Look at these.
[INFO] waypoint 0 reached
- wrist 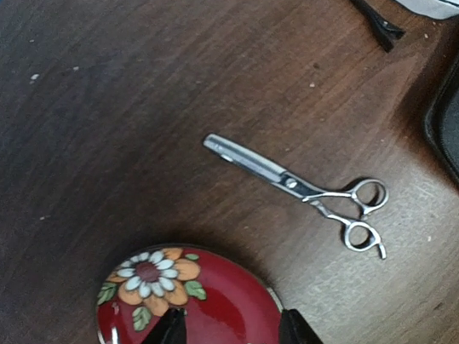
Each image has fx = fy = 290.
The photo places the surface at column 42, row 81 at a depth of 23.6 cm.
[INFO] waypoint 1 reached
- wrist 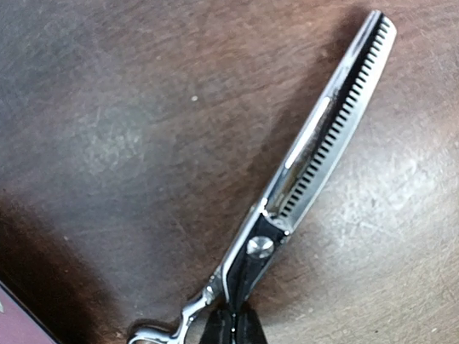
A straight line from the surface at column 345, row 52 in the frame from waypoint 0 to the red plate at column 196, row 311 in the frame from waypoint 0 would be 24.0 cm long.
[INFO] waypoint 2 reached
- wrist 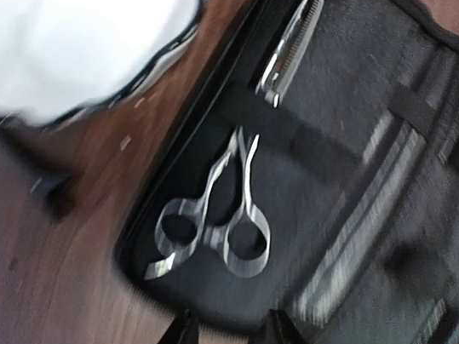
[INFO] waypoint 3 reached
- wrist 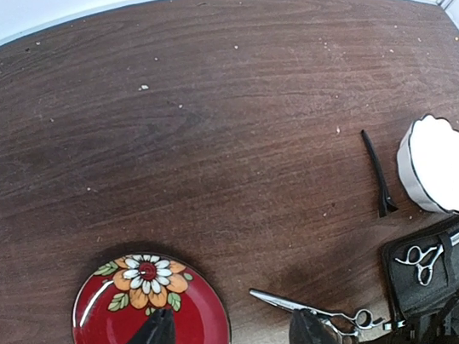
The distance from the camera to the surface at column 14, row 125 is 30.8 cm.
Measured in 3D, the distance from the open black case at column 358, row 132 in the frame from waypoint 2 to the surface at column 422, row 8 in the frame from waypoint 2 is 9.3 cm.
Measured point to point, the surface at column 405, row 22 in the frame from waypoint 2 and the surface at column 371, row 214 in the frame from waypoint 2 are 11.2 cm apart.
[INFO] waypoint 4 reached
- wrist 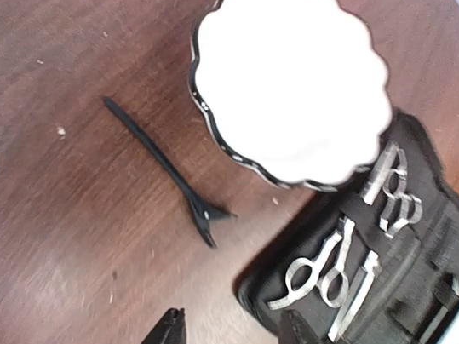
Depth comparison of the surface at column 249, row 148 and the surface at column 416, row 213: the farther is the surface at column 416, row 213.
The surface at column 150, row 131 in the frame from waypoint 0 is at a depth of 22.2 cm.
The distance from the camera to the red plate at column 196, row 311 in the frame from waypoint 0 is 20.5 cm.
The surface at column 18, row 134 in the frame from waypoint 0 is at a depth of 23.6 cm.
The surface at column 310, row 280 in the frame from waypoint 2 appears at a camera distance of 13.9 cm.
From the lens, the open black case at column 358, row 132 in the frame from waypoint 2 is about 13.4 cm away.
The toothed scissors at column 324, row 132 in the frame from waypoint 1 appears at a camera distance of 7.0 cm.
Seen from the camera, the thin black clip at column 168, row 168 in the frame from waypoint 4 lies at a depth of 17.7 cm.
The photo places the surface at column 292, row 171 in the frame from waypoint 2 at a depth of 13.5 cm.
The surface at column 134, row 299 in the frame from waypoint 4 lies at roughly 17.1 cm from the camera.
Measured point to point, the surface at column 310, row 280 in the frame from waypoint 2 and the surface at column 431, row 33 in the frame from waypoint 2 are 15.9 cm apart.
